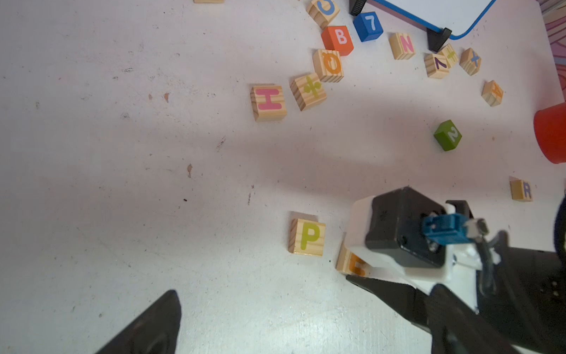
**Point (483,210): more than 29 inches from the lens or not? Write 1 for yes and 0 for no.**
0

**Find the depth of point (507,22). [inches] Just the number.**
18.5

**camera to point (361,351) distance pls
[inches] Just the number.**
9.2

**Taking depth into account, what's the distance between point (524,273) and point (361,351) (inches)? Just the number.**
6.1

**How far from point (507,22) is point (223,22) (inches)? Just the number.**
23.7

